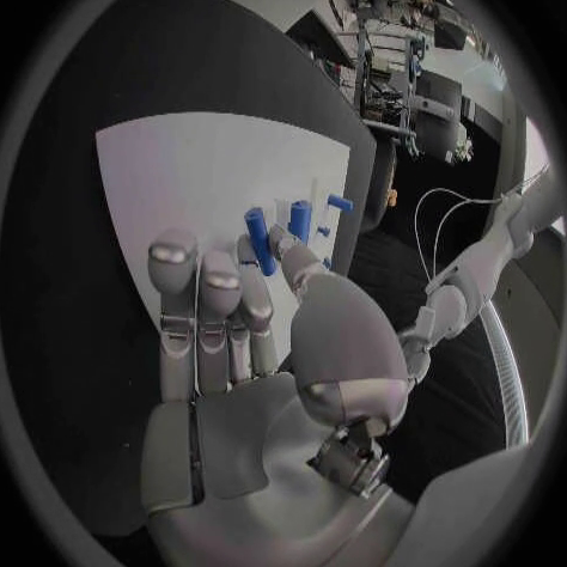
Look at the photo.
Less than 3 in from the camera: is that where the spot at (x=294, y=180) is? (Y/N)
N.

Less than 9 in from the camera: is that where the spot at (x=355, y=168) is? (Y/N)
N.

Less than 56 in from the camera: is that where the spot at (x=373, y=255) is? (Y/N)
N.

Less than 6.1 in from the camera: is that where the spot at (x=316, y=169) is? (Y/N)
N.

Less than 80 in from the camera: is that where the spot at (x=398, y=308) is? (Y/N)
Y.

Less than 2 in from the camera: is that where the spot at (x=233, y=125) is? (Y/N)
N.

